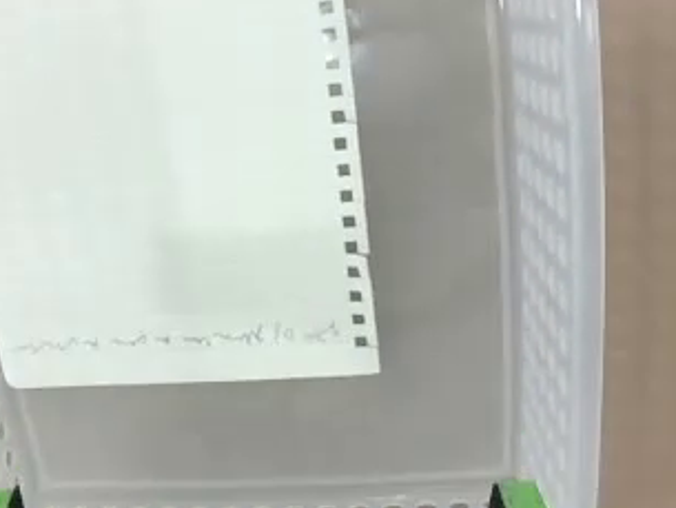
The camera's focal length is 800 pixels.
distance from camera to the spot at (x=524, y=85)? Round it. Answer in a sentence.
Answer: From the lens, the spot at (x=524, y=85) is about 22 centimeters away.
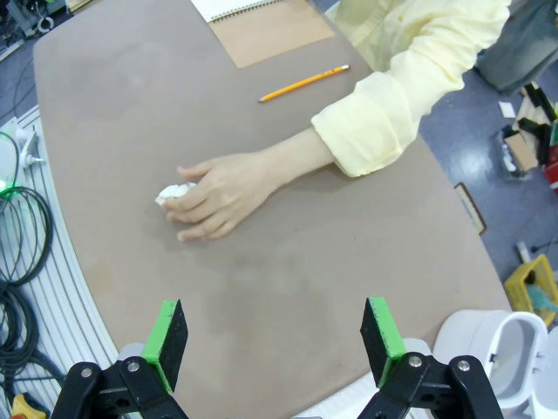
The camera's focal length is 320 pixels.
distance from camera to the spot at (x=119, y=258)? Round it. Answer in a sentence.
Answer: From the lens, the spot at (x=119, y=258) is about 42 centimeters away.
